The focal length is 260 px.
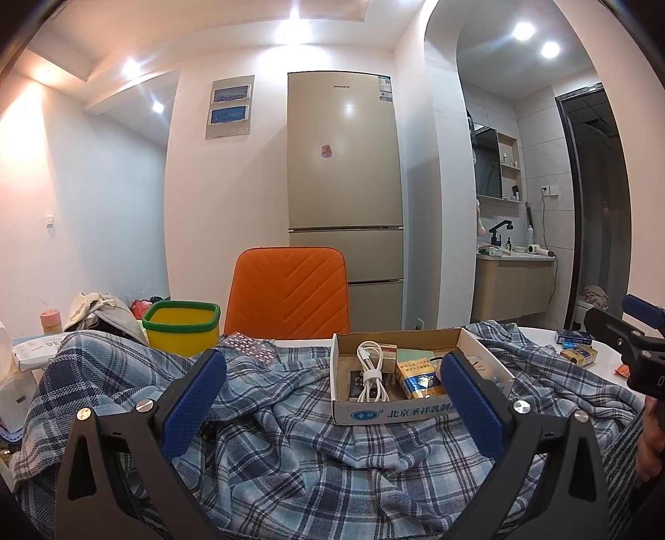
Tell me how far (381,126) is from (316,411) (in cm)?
118.3

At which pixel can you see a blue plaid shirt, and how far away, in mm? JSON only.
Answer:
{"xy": [299, 449], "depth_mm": 216}

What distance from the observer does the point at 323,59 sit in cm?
137.0

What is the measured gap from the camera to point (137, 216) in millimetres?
2491

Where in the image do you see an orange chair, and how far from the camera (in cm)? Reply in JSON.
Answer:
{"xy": [287, 295], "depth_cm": 72.2}

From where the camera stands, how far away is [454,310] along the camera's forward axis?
1318mm

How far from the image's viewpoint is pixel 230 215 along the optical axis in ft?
5.004

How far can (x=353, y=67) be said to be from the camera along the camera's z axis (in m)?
1.406

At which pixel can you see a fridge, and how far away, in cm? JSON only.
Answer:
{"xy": [345, 208], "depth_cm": 109.0}

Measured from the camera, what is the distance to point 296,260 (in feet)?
2.385

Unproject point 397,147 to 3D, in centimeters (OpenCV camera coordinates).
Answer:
(31.2, -61.3, 106.5)

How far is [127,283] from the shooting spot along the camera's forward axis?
2.384 m

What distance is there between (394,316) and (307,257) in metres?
0.655

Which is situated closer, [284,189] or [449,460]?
[449,460]

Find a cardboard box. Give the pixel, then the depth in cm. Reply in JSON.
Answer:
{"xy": [416, 411], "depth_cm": 25.6}

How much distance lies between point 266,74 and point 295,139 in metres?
0.952

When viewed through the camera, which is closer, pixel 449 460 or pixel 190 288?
pixel 449 460

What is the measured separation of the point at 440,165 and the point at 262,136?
111.5 centimetres

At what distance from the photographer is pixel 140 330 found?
13.37 inches

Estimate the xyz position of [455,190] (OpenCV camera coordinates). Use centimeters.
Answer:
(66.9, -46.9, 120.2)

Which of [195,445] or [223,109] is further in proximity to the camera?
[223,109]
